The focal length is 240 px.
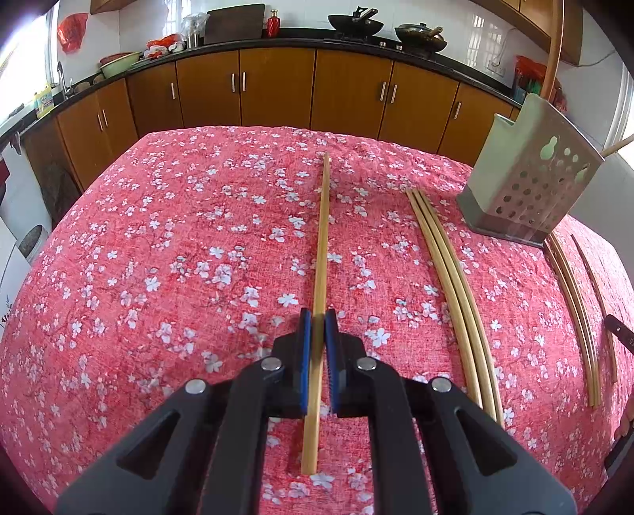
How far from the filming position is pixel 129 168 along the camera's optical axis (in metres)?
0.22

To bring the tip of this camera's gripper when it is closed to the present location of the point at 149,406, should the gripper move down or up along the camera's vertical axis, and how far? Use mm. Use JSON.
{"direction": "down", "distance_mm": 43}

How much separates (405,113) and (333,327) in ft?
4.44

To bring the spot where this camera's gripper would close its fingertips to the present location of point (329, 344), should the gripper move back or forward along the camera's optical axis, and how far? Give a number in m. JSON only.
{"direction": "back", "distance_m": 0.038}

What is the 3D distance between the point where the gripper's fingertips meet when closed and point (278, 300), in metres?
0.03

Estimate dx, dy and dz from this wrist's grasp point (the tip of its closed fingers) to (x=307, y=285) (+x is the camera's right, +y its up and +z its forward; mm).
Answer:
(-5, 19, 16)

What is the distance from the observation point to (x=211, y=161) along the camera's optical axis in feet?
0.75

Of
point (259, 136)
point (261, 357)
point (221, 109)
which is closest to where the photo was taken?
point (261, 357)

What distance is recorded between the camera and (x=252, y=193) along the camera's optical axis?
0.20 metres

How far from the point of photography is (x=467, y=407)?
0.05m

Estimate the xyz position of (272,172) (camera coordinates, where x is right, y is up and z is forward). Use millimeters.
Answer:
(-42, 83, 220)

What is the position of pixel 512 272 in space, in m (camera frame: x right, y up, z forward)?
(0.180, -0.012, 0.170)

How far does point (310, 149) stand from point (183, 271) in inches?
7.54

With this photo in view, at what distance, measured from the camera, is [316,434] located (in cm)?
9.2

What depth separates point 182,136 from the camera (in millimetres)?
269

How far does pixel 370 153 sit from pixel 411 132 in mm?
1178

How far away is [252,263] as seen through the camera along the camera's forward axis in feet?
0.50

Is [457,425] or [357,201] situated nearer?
[457,425]

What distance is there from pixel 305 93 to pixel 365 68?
33.5 cm

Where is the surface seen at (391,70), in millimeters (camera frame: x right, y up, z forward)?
(375, 932, 898)

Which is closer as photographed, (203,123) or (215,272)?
(215,272)

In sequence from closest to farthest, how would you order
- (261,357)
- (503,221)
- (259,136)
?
(261,357) → (503,221) → (259,136)

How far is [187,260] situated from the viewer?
14.8 centimetres

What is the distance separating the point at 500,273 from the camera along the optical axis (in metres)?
0.17

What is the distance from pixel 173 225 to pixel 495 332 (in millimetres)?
254

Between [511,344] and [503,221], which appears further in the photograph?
[503,221]

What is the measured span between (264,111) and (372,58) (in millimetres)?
634
